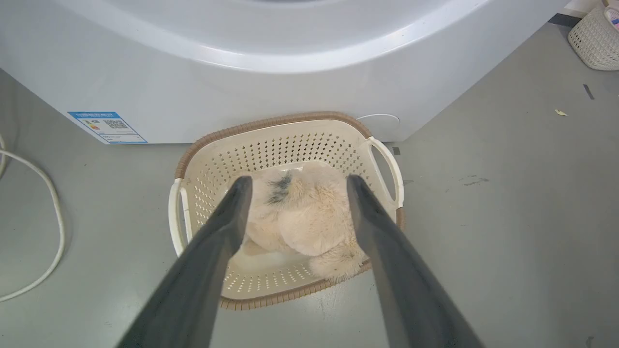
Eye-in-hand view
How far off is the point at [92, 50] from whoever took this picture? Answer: The point at [92, 50] sits about 9.3 inches away.
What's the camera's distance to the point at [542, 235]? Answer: 21.0 inches, roughly.
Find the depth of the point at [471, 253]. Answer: 19.4 inches.
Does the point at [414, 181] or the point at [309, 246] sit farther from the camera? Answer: I'd go with the point at [414, 181].
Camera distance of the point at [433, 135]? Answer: Close to 23.1 inches.
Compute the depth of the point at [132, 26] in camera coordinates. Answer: The depth is 8.9 inches.
